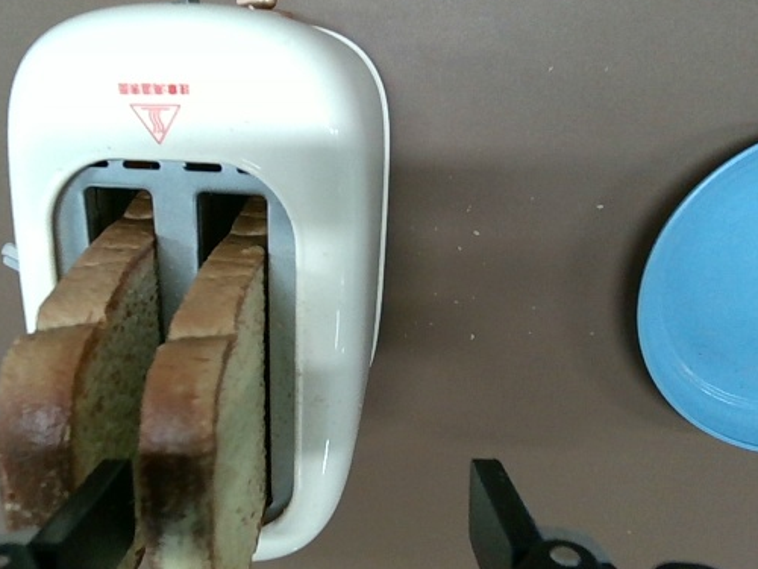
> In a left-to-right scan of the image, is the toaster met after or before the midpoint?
Before
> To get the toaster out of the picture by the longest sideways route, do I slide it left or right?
Right
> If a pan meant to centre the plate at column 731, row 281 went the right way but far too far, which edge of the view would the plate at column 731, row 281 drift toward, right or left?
Left
